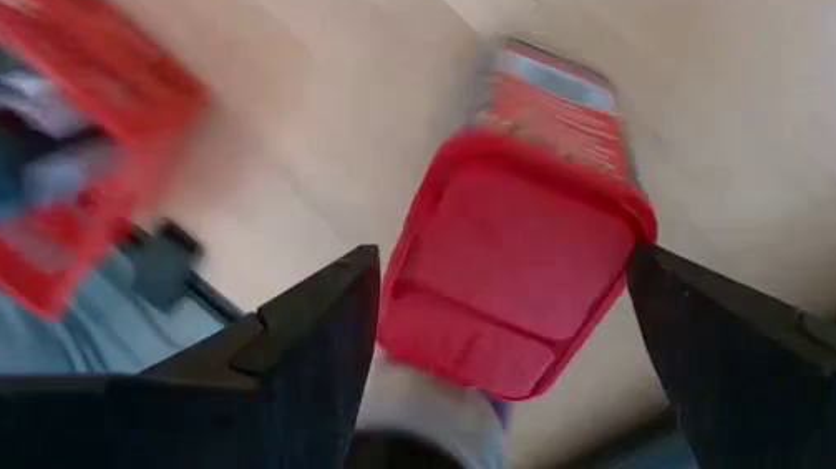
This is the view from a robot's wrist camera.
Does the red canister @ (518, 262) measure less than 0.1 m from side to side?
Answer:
Yep
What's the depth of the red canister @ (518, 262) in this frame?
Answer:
About 0.107 m
